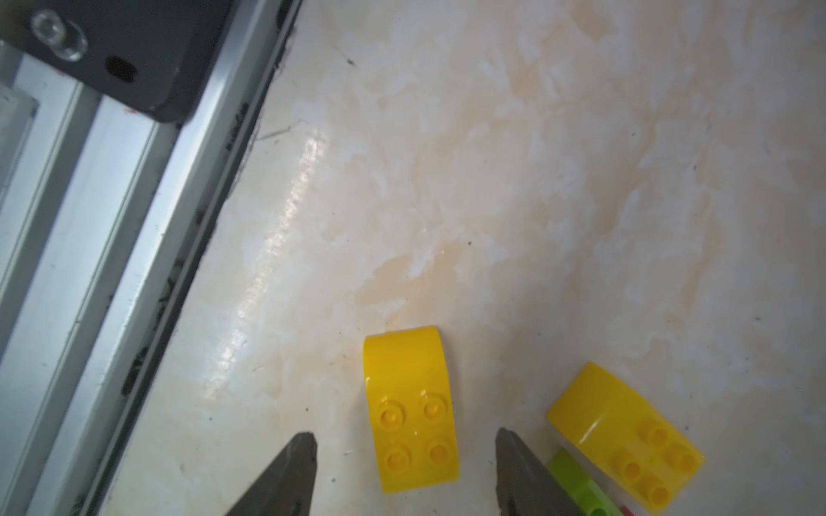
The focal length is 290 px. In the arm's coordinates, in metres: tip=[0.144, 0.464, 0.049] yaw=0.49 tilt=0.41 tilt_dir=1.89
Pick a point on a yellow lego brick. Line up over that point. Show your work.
Yellow lego brick: pixel (411, 411)
Spot straight below the gripper: (407, 421)
Offset right in the picture ≈ 0.001 m
Offset up in the picture ≈ 0.003 m
Picture right, in the arm's axes = (cos(yaw), sin(yaw)) = (cos(0.49), sin(0.49)) = (0.882, 0.471)
Picture up, in the arm's axes = (-sin(yaw), cos(yaw)) = (-0.471, 0.882)
Move = offset right × picture right + offset up × picture up = 0.001 × (0.882, 0.471) + 0.003 × (-0.471, 0.882) = (-0.001, 0.003) m
Target = tip + move = (0.144, 0.464) + (-0.001, 0.003) = (0.143, 0.467) m
Length of the move = √((-0.001)² + 0.003²) = 0.003 m
Lined up before moving (within 0.02 m)? 0.003 < 0.02, so yes
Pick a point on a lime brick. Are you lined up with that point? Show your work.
Lime brick: pixel (577, 483)
Spot straight below the gripper: (407, 421)
Offset right in the picture ≈ 0.071 m
Offset up in the picture ≈ -0.031 m
Picture right, in the arm's axes = (cos(yaw), sin(yaw)) = (cos(0.49), sin(0.49)) = (0.882, 0.471)
Picture up, in the arm's axes = (-sin(yaw), cos(yaw)) = (-0.471, 0.882)
Move = offset right × picture right + offset up × picture up = 0.071 × (0.882, 0.471) + (-0.031) × (-0.471, 0.882) = (0.077, 0.006) m
Target = tip + move = (0.144, 0.464) + (0.077, 0.006) = (0.221, 0.470) m
Length of the move = √(0.077² + 0.006²) = 0.077 m
Lined up (within 0.02 m)? 0.077 ≥ 0.02, so no
